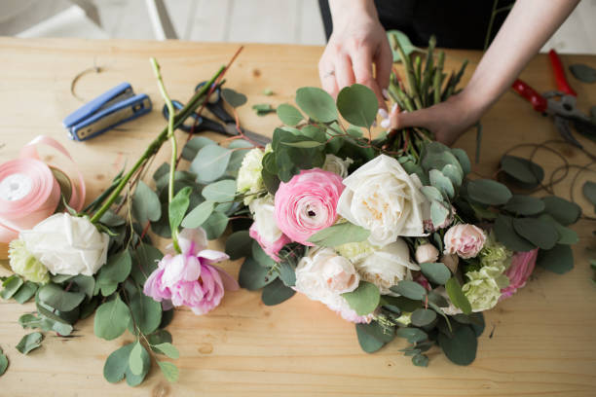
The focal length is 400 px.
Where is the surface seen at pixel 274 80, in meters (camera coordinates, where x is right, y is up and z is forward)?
(-0.05, 0.27, 0.91)

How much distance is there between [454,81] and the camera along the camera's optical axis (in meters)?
0.87

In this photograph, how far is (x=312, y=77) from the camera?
92 cm

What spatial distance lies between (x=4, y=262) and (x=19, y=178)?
0.45 ft

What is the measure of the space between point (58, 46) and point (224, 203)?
64cm

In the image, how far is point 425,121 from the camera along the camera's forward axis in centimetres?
73

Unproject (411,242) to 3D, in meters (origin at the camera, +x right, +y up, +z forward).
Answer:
(0.15, -0.06, 0.55)

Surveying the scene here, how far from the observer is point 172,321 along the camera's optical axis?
66 centimetres

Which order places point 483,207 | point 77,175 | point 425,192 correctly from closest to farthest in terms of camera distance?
point 425,192 < point 483,207 < point 77,175

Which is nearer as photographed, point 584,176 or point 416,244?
point 416,244

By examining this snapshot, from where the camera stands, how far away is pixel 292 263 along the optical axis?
1.88ft

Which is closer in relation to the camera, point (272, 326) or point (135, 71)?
point (272, 326)

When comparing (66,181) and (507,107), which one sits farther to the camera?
(507,107)

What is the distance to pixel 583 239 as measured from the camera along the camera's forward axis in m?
0.75

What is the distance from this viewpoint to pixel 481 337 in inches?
25.9

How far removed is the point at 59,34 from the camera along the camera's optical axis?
1.32m

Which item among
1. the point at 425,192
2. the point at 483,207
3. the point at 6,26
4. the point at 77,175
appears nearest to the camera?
the point at 425,192

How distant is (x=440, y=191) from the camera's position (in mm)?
503

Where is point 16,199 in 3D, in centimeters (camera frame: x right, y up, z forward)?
(-45, 0, 63)

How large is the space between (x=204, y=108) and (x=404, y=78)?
0.46 m

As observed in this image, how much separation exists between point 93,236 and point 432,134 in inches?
23.6

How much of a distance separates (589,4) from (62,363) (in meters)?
2.82

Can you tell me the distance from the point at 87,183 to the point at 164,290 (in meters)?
0.33
